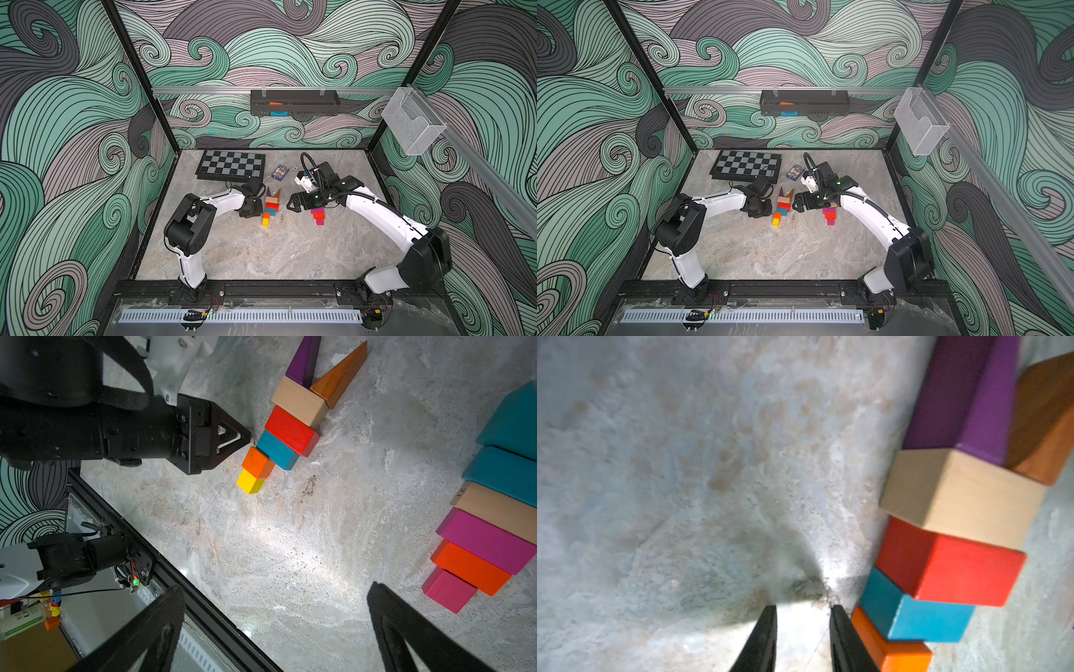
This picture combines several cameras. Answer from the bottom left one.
Report the orange cube at (x=256, y=461)'s offset above or below the gripper's aim line in the gripper's own frame. Report lengths in centimetres.
Looking through the wrist camera, the vertical separation between the gripper's forward line and the orange cube at (x=256, y=461) is 2.3 cm up.
From the jaws, how far left or right is the orange cube at (x=256, y=461)? Report lengths in centimetres.
For the fingers to line up with the orange cube at (x=256, y=461), the hand should shift 2.2 cm left.
how far forward must the claw go to be level with the orange cube at (x=256, y=461)
Report lengths in centimetres.
Projected onto the approach axis, the distance from the fingertips to the orange cube at (x=256, y=461) comes to 17.7 cm.
